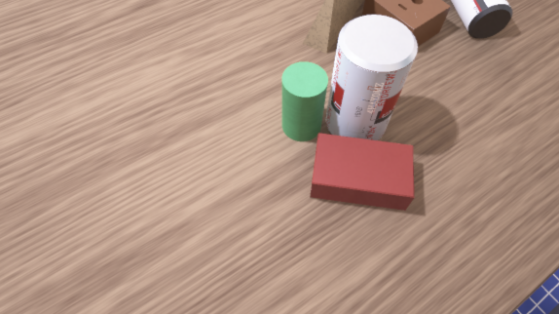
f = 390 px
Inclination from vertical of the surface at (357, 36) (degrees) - 90°
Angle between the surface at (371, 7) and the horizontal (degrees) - 90°
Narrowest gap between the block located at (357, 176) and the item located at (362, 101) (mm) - 7mm
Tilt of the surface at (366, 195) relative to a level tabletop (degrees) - 89°
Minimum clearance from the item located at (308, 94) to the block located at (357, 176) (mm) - 12mm
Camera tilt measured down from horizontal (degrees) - 60°
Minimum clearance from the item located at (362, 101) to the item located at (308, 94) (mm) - 5mm
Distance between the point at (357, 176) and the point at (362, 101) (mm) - 68mm
